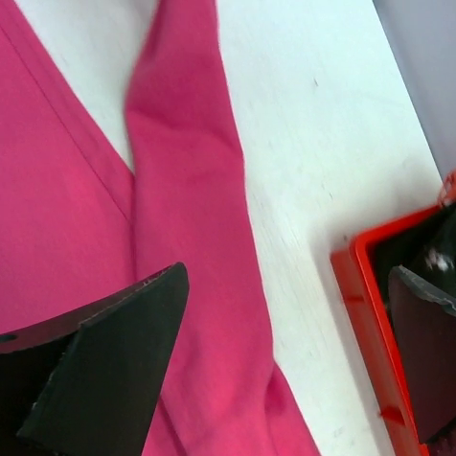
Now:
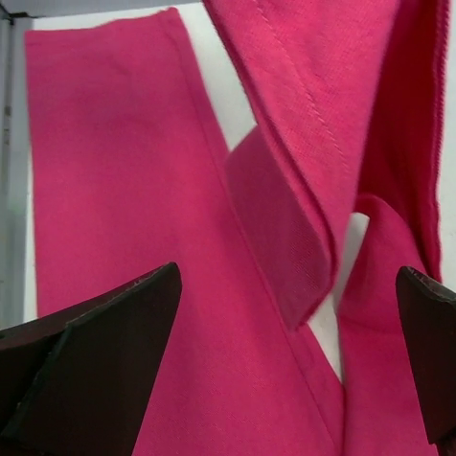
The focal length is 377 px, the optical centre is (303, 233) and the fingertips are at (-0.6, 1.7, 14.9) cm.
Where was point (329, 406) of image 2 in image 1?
[118, 187]
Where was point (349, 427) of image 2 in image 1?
[138, 201]
